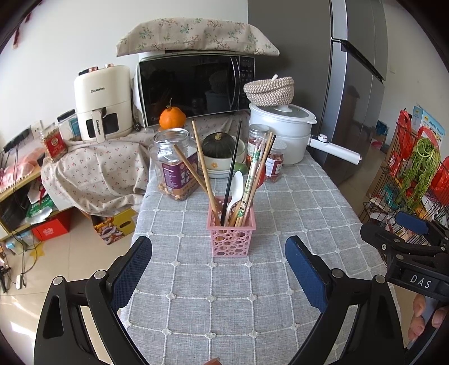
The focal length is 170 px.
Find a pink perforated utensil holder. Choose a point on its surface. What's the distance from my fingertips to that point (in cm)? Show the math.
Where the fingertips would meet: pixel (219, 234), depth ≈ 13.1 cm
Pink perforated utensil holder: pixel (228, 241), depth ≈ 29.3 cm
Forward = object depth − fingertip depth = 29.3 − 13.1 = 16.2 cm
Right of the fingertips ≈ 1.6 cm
Down from the fingertips ≈ 5.6 cm
Straight-line distance = √(forward² + right² + down²) = √(16.2² + 1.6² + 5.6²) = 17.2 cm
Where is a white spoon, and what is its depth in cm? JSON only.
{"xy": [237, 186], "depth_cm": 29.8}
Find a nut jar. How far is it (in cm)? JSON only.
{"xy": [176, 181], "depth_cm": 40.6}
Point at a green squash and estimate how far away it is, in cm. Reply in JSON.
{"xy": [217, 145], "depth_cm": 48.5}
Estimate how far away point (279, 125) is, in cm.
47.3
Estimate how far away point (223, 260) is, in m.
0.33
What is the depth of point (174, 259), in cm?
32.5
